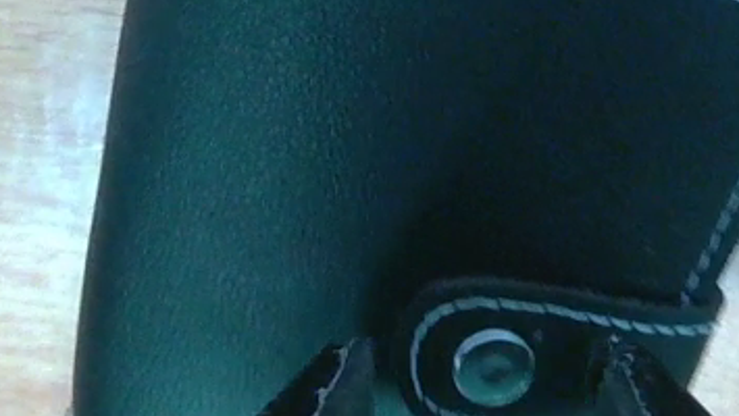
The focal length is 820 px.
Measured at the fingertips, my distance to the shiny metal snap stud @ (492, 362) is 0.3 cm.
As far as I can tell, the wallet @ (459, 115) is 9.2 cm from the camera.
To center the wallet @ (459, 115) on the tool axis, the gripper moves 0.3 cm left and 3.0 cm up.
